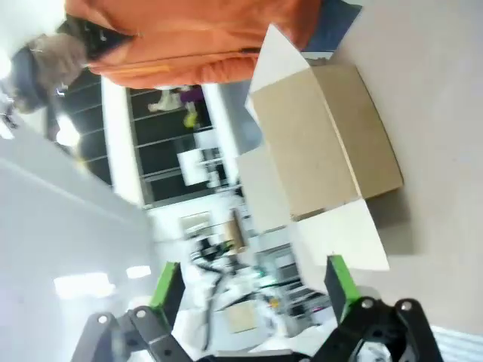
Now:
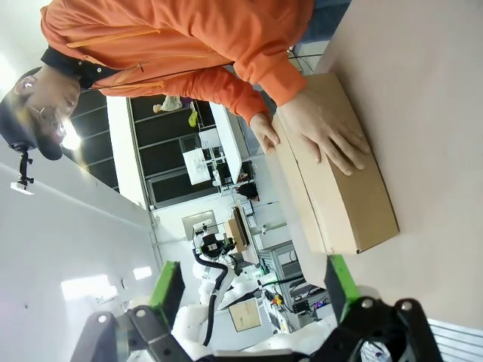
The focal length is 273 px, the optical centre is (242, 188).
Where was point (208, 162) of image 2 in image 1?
[204, 163]
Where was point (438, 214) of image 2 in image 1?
[445, 221]
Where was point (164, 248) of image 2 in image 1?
[159, 248]
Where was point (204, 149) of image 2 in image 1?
[199, 150]
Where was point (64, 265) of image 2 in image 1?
[59, 263]
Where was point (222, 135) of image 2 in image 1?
[219, 136]
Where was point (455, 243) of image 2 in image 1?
[462, 251]
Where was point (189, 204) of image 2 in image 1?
[186, 204]
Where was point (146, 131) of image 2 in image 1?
[143, 130]
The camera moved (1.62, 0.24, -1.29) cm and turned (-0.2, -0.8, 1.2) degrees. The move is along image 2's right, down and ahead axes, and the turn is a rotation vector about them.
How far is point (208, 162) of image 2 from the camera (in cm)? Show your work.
In image 1: (204, 163)
Lens distortion: small
With the camera's turn undone = (204, 163) rotated by (0.2, 0.8, -1.2) degrees = (207, 163)
Shift in x = 207 - 208 = -1 px, too small to triangulate
Depth ~ 458.3 cm
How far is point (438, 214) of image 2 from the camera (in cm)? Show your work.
In image 1: (445, 221)
Lens distortion: too large to triangulate
Depth ~ 34.7 cm
